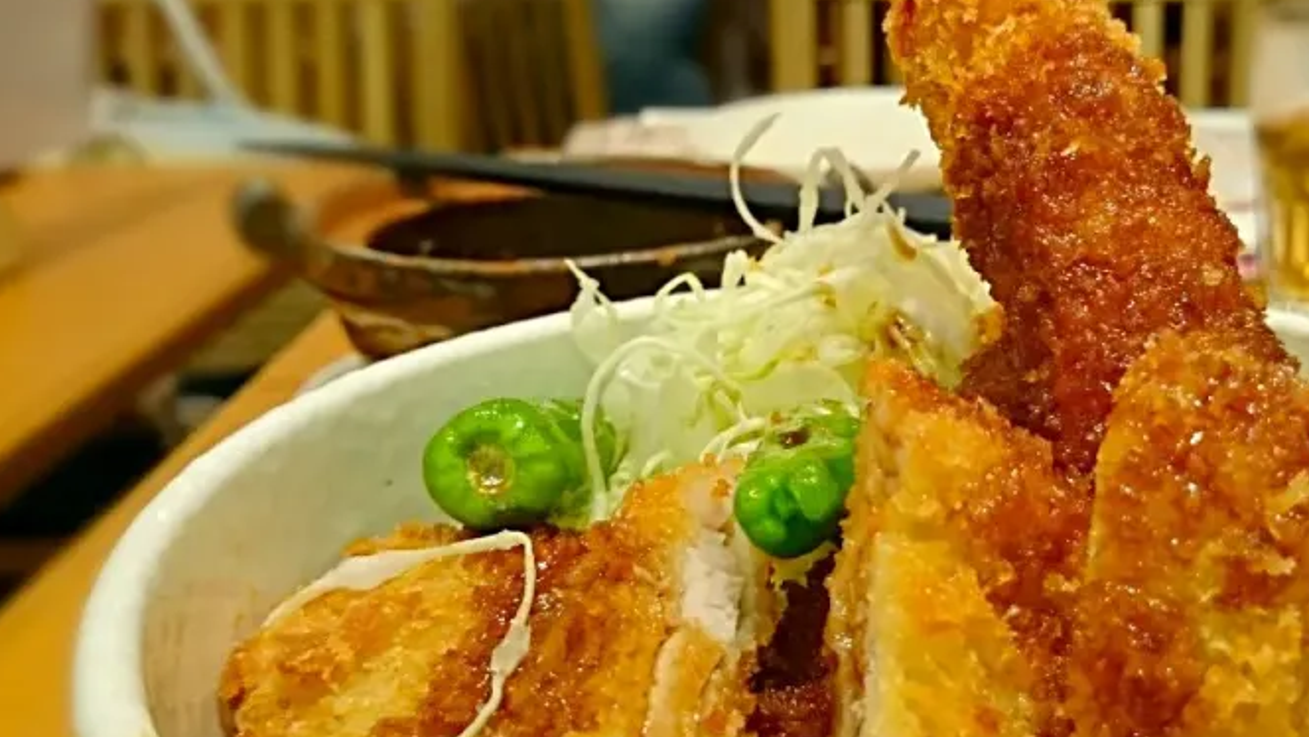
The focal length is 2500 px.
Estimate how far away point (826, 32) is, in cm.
84.4
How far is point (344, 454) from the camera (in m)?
0.357
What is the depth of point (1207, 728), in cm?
28.4
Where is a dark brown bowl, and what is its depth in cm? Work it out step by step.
Pixel: (474, 255)
Opposite edges: (249, 243), (757, 251)
Span in pixels = sqrt((757 - 249)^2 + (251 - 243)^2) = 508 px
Physical span: about 9.7 cm
Depth = focal length * physical span / span in pixels = 2500 * 9.7 / 508 = 47.7 cm
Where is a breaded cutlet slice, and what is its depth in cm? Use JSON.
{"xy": [1199, 696], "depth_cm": 28.4}
